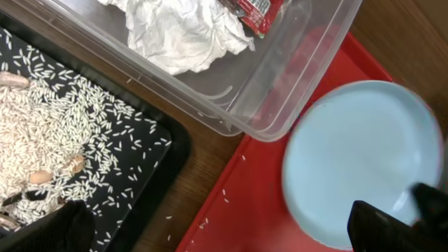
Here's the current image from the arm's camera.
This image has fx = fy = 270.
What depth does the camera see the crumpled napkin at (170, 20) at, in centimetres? Close to 24.0 cm.
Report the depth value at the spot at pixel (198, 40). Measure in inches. Looks like 9.8 in.
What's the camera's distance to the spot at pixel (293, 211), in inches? It's 12.4 in away.
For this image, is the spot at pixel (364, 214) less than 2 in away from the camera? no
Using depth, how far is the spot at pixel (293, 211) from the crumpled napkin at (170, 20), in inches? Estimated: 9.7 in.
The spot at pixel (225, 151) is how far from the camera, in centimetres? Around 29.2 cm.
